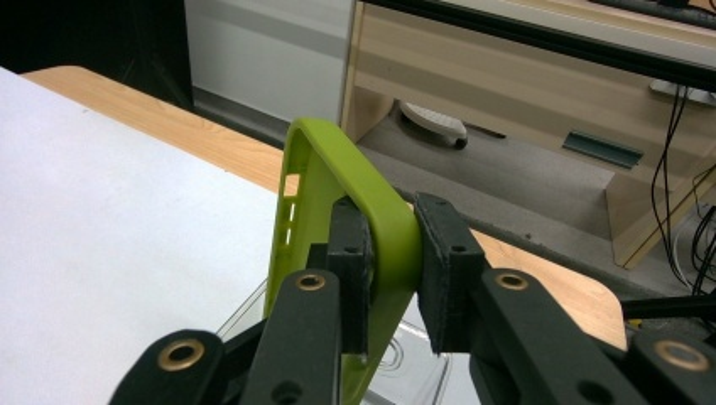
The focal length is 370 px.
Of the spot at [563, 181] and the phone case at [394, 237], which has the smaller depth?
the phone case at [394, 237]
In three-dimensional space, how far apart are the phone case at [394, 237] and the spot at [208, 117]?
1.78 metres
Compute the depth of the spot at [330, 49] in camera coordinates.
1.36 metres
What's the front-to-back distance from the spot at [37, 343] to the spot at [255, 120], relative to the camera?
1.48 metres
